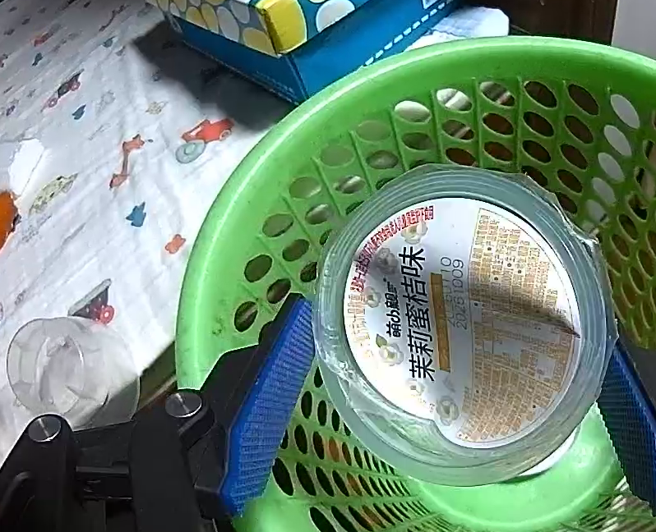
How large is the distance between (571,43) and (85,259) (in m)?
0.31

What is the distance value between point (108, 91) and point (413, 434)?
418 mm

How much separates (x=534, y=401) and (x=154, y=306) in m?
0.21

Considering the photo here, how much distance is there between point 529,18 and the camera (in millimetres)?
290

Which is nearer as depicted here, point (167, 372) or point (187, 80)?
point (167, 372)

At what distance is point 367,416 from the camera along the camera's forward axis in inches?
4.49

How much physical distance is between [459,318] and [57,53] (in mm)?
588

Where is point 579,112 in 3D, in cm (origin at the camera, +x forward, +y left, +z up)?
(23.2, -13.1, 7.9)

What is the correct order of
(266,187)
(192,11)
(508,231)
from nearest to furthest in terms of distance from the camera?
1. (508,231)
2. (266,187)
3. (192,11)

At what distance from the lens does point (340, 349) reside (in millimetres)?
120

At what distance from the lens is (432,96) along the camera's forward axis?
24.3 centimetres

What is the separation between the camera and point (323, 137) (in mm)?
233

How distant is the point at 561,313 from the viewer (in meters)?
0.09

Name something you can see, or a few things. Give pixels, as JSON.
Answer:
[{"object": "clear jelly cup", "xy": [464, 331]}]

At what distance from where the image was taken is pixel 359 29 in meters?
0.28

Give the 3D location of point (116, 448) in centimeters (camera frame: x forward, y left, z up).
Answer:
(8.1, 3.9, -3.3)

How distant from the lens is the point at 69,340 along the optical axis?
10.54 inches

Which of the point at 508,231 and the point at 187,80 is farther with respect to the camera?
the point at 187,80
